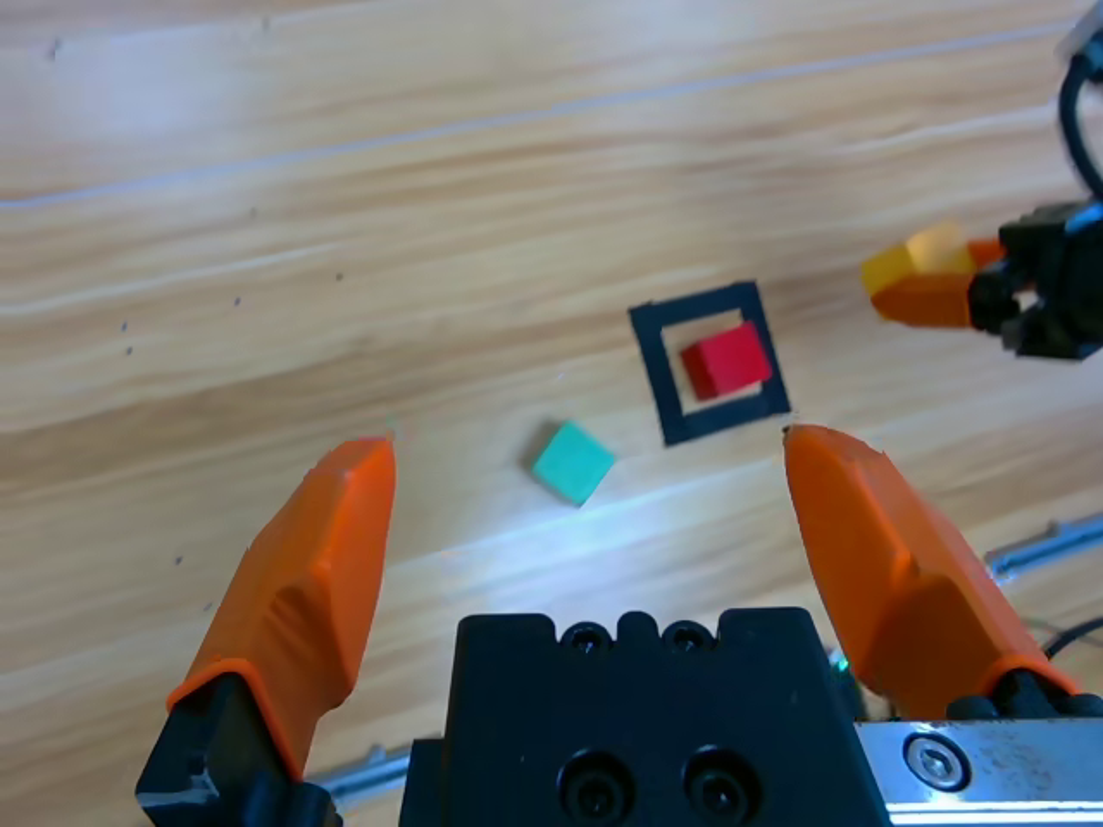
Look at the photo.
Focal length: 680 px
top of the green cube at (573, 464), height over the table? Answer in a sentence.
It reaches 0.041 m.
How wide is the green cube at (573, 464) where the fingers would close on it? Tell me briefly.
Something like 0.041 m.
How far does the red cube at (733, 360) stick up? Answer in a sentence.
It stands 0.041 m high.
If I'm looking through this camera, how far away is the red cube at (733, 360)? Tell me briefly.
Maybe 0.448 m.
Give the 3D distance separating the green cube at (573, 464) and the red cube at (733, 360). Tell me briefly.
Roughly 0.128 m in a straight line.
